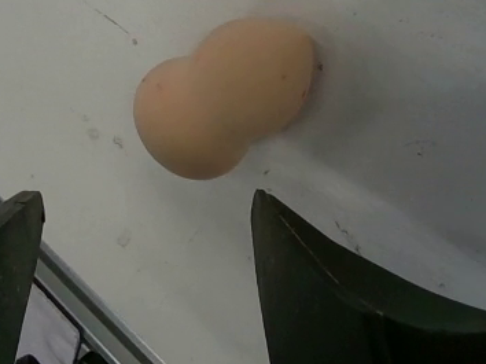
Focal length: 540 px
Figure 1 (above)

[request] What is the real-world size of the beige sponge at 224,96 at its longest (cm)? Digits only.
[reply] 5.6
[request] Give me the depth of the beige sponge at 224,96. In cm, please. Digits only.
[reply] 14.1
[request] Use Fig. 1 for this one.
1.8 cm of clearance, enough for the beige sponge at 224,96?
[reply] no
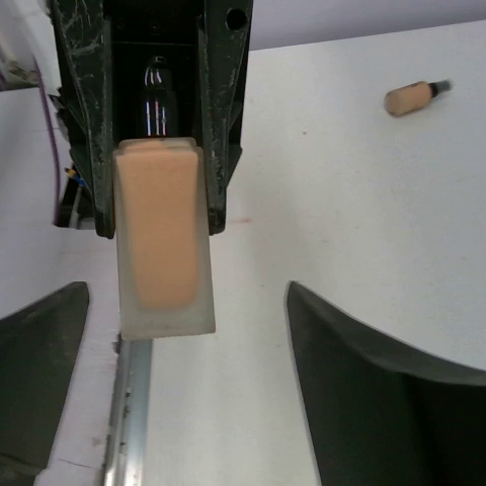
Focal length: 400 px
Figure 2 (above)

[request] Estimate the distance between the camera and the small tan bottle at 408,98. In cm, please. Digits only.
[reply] 56.4
